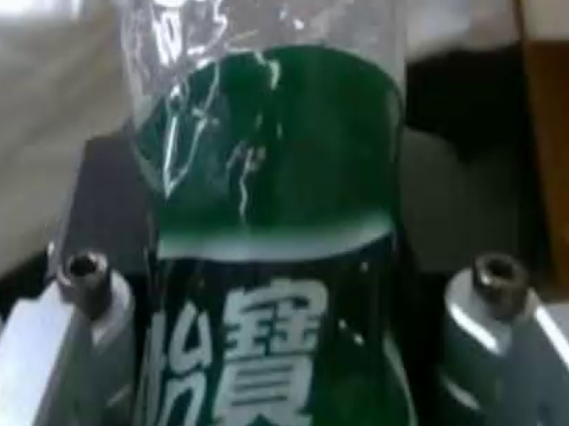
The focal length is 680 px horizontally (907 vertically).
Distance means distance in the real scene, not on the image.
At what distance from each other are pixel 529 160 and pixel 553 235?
80mm

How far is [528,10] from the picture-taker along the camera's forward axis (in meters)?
0.85

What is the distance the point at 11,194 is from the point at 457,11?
1.691ft

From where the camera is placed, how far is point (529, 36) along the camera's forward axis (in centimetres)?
86.5

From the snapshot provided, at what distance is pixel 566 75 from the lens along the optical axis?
895mm

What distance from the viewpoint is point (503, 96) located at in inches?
35.40

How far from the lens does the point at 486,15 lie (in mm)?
822

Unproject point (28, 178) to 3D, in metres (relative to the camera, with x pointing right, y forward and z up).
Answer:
(-0.229, 0.583, 0.023)

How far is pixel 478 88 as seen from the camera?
0.88 meters

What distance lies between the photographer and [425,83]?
83.3cm

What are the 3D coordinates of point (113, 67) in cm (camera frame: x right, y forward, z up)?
(-15.7, 60.3, 10.0)

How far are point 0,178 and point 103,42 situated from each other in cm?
12.7

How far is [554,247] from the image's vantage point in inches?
37.36
